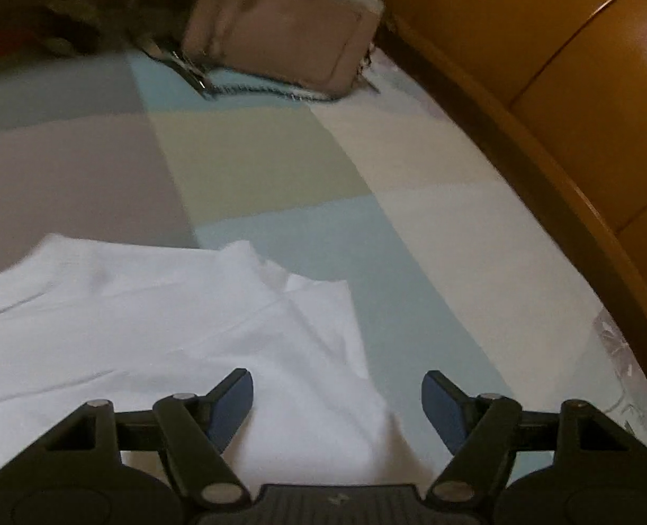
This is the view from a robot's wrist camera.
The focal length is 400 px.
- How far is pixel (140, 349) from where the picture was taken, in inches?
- Pixel (140, 349) sits about 6.7 in away.
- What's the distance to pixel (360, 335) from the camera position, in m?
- Approximately 0.251 m.
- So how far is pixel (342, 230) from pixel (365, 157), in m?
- About 0.122 m, straight-line.
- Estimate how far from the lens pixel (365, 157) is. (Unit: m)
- Pixel (365, 157) sits about 0.390 m away.
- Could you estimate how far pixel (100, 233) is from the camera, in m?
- Pixel (100, 233) sits about 0.207 m away.
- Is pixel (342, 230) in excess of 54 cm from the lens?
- Nope.
